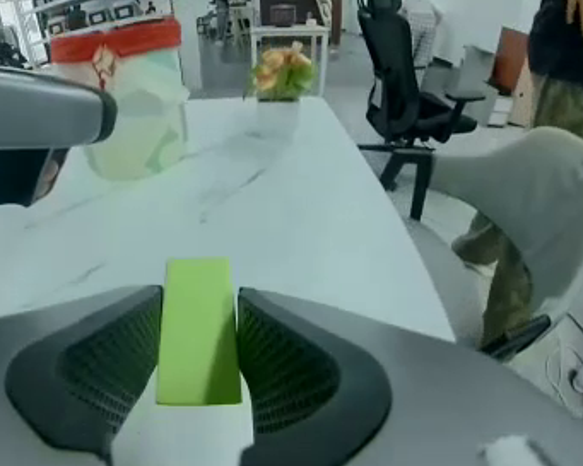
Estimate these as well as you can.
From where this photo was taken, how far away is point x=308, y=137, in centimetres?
43.0
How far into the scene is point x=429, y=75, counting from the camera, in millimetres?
3233
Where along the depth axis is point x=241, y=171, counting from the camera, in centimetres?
34.4
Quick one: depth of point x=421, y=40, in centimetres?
260.3
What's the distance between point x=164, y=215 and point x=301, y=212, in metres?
0.156
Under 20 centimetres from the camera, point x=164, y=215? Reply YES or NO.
NO.
